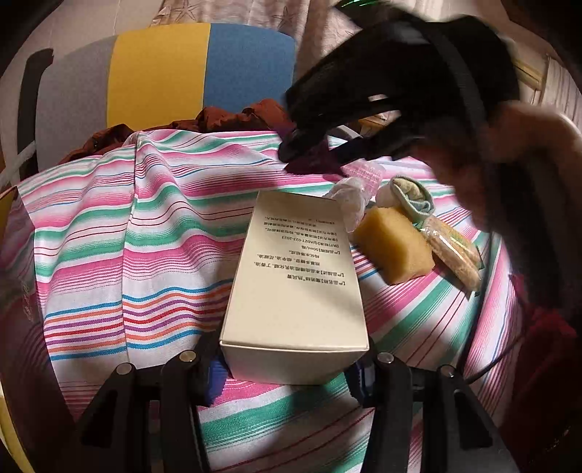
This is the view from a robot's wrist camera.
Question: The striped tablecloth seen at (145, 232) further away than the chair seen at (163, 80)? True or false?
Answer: False.

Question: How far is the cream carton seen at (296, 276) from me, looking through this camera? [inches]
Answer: About 3.5in from the camera.

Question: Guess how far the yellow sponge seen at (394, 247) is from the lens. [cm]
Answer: Looks like 16.8cm.

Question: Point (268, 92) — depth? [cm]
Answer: Roughly 74.2cm from the viewpoint.

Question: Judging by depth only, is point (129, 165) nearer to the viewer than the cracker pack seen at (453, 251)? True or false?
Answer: False.

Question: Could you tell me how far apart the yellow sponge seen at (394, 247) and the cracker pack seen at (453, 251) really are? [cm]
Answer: ~8.7cm

